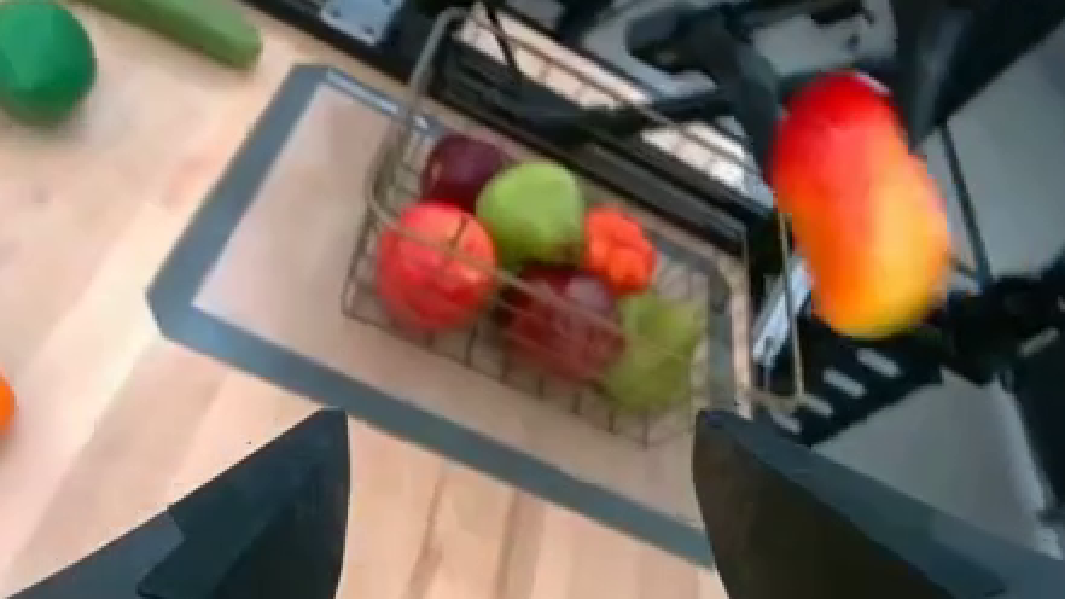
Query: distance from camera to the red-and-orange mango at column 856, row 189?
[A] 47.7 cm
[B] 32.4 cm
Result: B
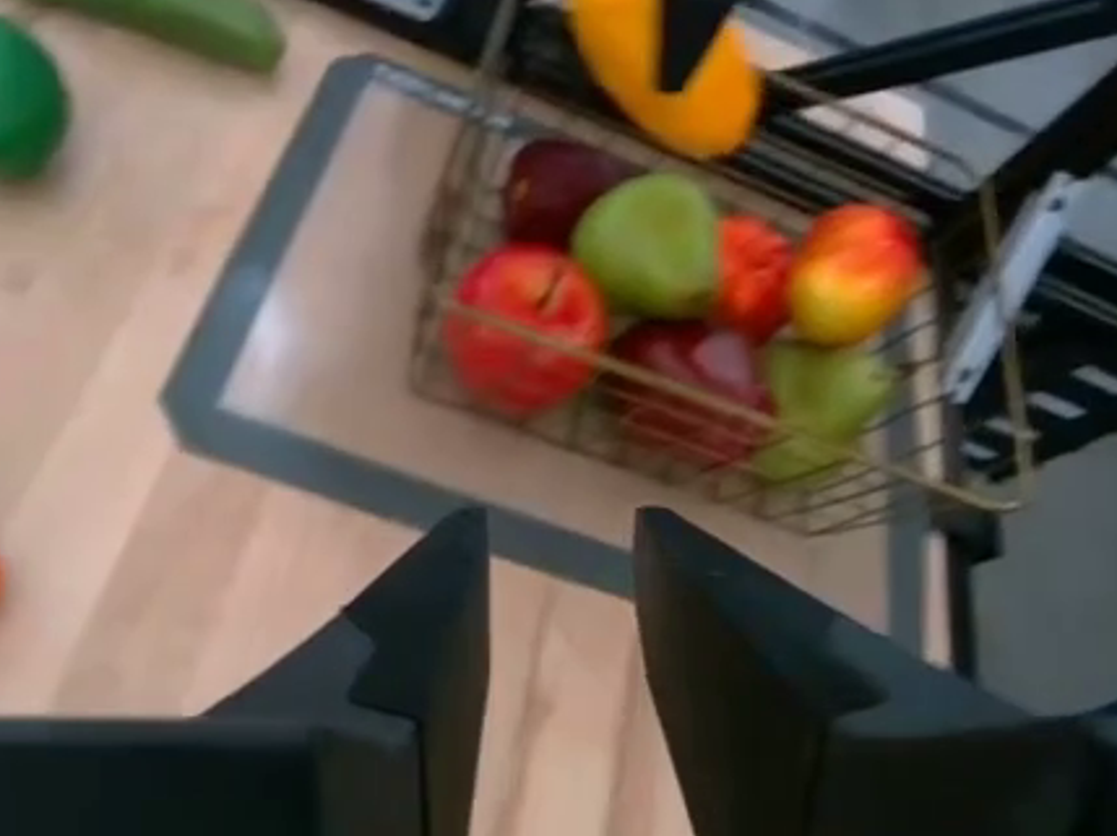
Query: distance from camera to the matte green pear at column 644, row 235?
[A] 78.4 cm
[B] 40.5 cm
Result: B
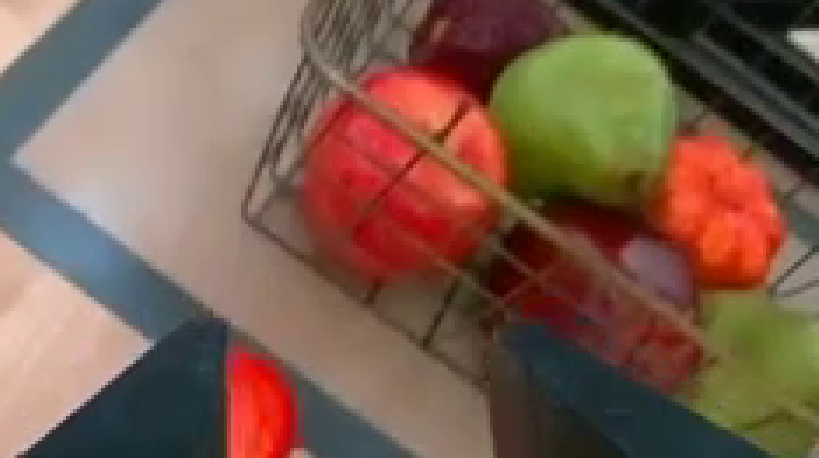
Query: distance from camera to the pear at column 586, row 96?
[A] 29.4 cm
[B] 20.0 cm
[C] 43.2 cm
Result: C
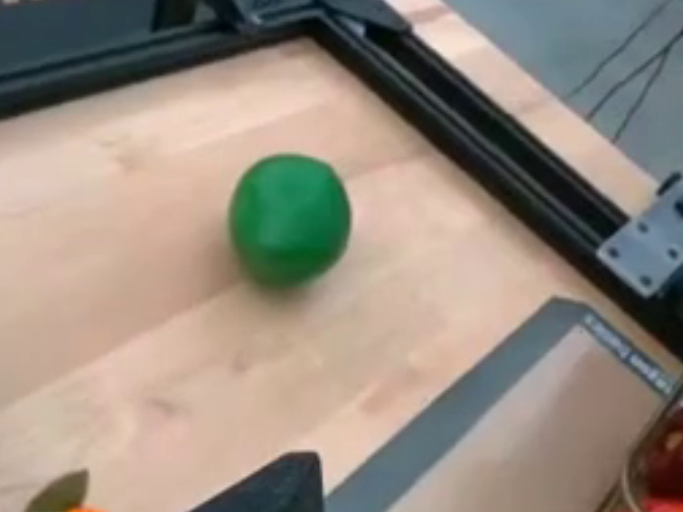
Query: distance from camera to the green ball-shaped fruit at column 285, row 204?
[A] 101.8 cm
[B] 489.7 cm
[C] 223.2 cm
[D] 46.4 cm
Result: D
